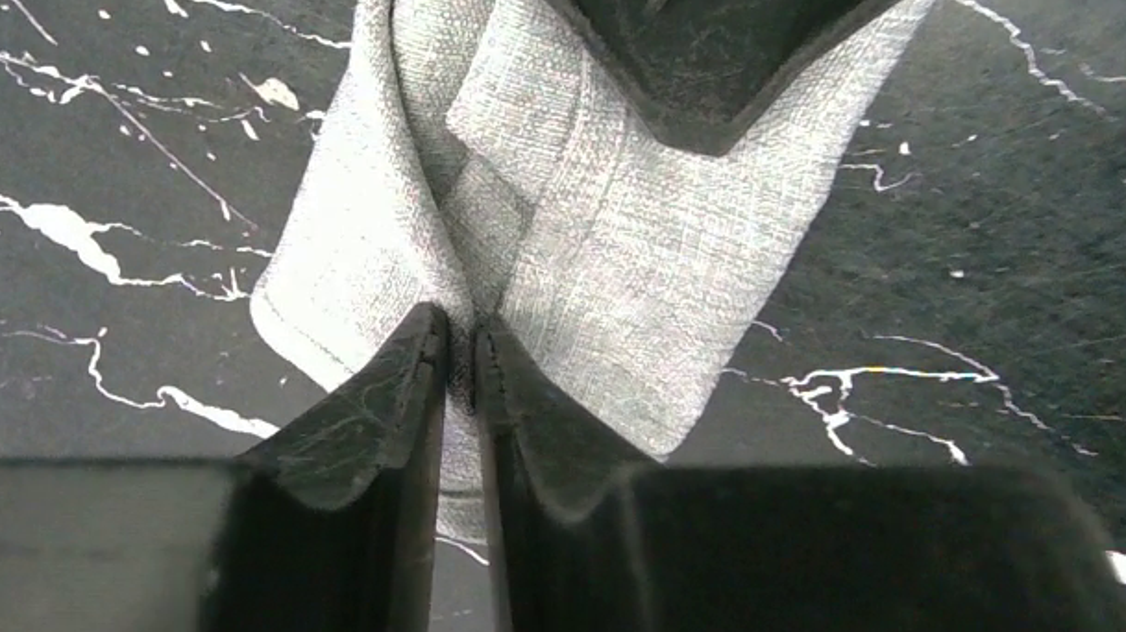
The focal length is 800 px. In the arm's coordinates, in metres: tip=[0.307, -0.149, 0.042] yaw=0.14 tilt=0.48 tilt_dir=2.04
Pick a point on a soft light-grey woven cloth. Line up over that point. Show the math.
Soft light-grey woven cloth: pixel (498, 198)
Spot straight below the gripper: (467, 291)
Error right in the picture ≈ 0.005 m
Error up in the picture ≈ 0.020 m
Picture right, in the arm's axes = (cos(yaw), sin(yaw)) = (cos(0.14), sin(0.14)) = (0.990, 0.140)
Picture up, in the arm's axes = (-sin(yaw), cos(yaw)) = (-0.140, 0.990)
Move = error right · picture right + error up · picture up = 0.005 · (0.990, 0.140) + 0.020 · (-0.140, 0.990) = (0.002, 0.021) m
Target = tip + move = (0.307, -0.149) + (0.002, 0.021) = (0.309, -0.128) m
Distance to move = √(0.002² + 0.021²) = 0.021 m
Lined up before the move (within 0.02 m)? 0.021 ≥ 0.02, so no
